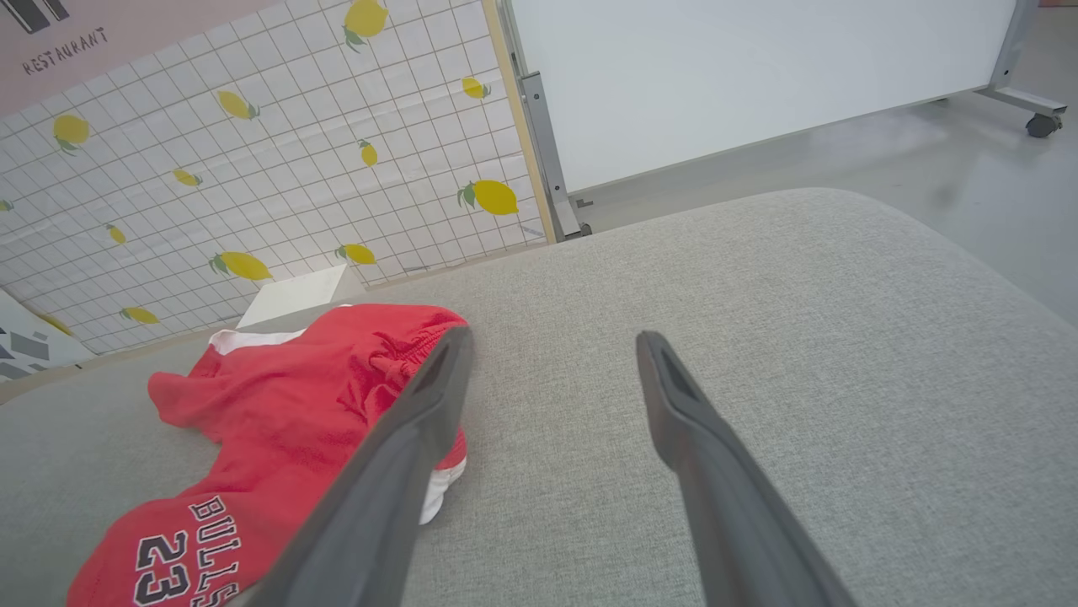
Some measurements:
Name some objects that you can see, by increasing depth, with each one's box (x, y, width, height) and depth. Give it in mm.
1. lemon print board: [217, 90, 42, 30], 706 mm
2. lemon print board: [457, 180, 62, 35], 862 mm
3. white box: [237, 265, 129, 64], 894 mm
4. whiteboard: [512, 0, 503, 192], 908 mm
5. lemon print board: [210, 251, 62, 30], 911 mm
6. lemon print board: [335, 244, 41, 21], 919 mm
7. lemon print board: [120, 307, 39, 17], 979 mm

